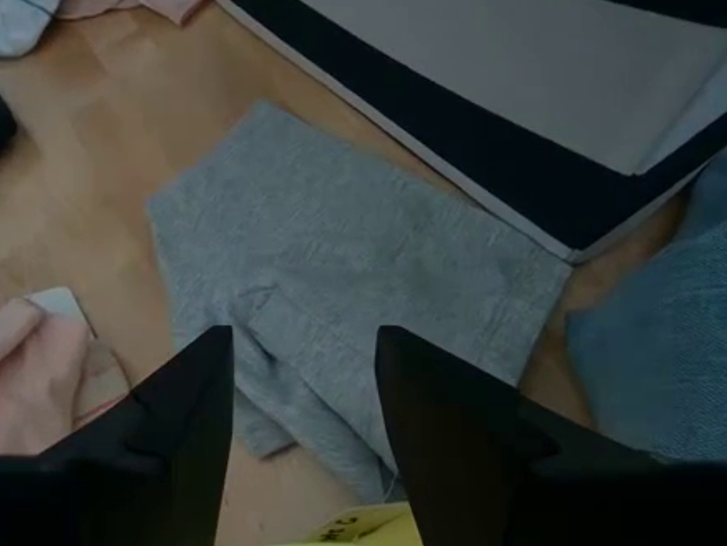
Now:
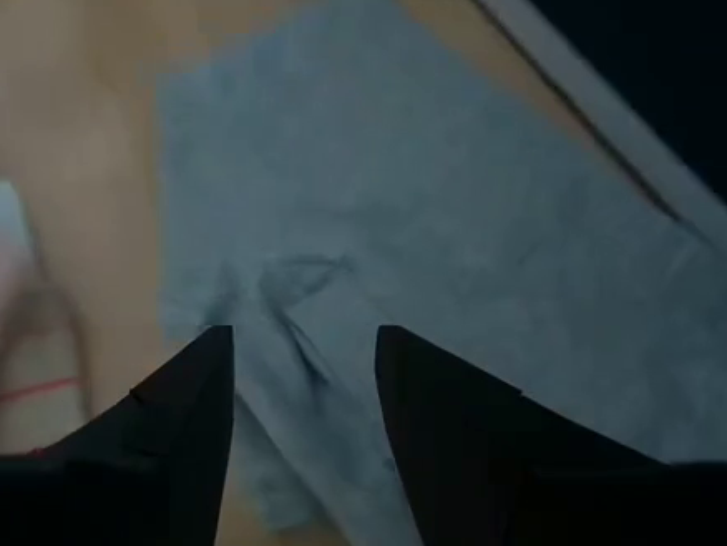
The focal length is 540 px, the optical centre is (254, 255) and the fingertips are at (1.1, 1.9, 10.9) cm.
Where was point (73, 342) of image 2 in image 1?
[123, 374]
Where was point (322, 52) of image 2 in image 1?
[247, 156]
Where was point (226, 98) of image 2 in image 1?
[191, 200]
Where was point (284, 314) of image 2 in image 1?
[246, 326]
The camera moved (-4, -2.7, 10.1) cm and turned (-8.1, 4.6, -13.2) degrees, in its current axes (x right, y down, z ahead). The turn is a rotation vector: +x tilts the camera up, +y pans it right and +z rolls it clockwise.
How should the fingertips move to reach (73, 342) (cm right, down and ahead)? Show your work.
In image 1: (123, 374)
Lens distortion: small
Corrected for the turn = (123, 374) rotated by (8.1, -4.6, 13.2) degrees = (64, 260)
Shift in y = 260 − 342 = -82 px
Pixels from centre = 260 − 255 = 5 px
Depth = (focal length × move down − pixels from centre × move ahead) ÷ shift = (540 × (-2.7) − 5 × 10.1) ÷ (-82) = (-1458 − 50.5) ÷ (-82) = -1508.5 ÷ (-82) = 18.4 cm
Right of the camera = (x − centre x) × depth ÷ focal length = (73 − 254) × 18.4 ÷ 540 = -6.2 cm
Down from the camera = (y − centre y) × depth ÷ focal length = (342 − 255) × 18.4 ÷ 540 = 3.0 cm
From the fingertips = (right, down, depth) − fingertips = (-6.2, 3.0, 18.4) − (1.1, 1.9, 10.9) = (-7.3, 1.1, 7.5) cm
Would closing now pinch that exact spot? no
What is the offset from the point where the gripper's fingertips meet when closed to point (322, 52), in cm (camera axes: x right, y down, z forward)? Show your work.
In image 1: (247, 156)
Lens distortion: small
Corrected for the turn = (247, 156) rotated by (8.1, -4.6, 13.2) degrees = (236, 71)
Shift in x = 236 − 322 = -86 px
Pixels from centre = 236 − 254 = -18 px
Depth = (focal length × move right − pixels from centre × move ahead) ÷ shift = (540 × (-4) − (-18) × 10.1) ÷ (-86) = (-2160 − (-181.8)) ÷ (-86) = -1978.2 ÷ (-86) = 23.0 cm
Right of the camera = (x − centre x) × depth ÷ focal length = (322 − 254) × 23.0 ÷ 540 = 2.9 cm
Down from the camera = (y − centre y) × depth ÷ focal length = (52 − 255) × 23.0 ÷ 540 = -8.6 cm
From the fingertips = (right, down, depth) − fingertips = (2.9, -8.6, 23.0) − (1.1, 1.9, 10.9) = (1.8, -10.5, 12.1) cm
Would closing now pinch that exact spot? no
